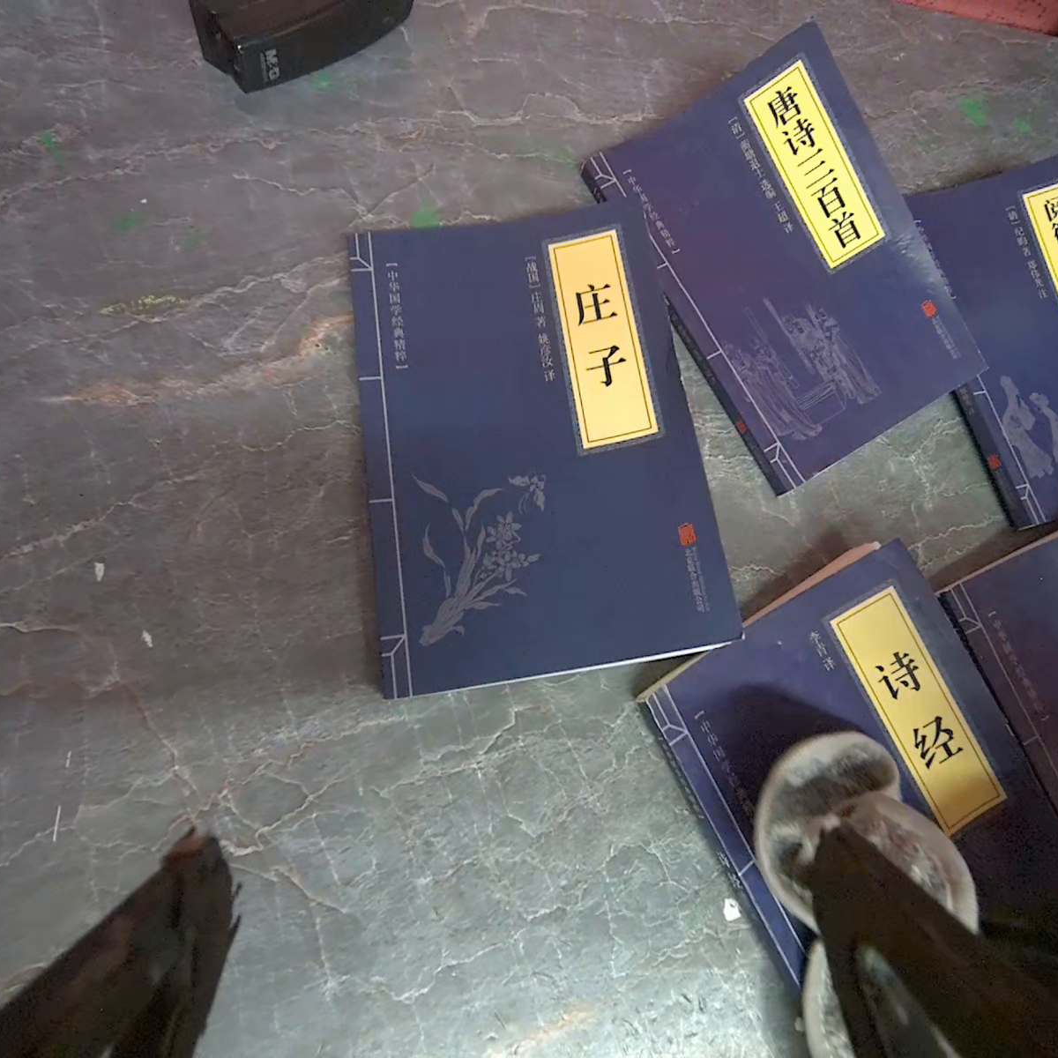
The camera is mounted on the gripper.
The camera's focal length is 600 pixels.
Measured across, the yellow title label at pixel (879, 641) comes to 3.2 cm.
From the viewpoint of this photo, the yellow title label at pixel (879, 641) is 25.2 cm away.
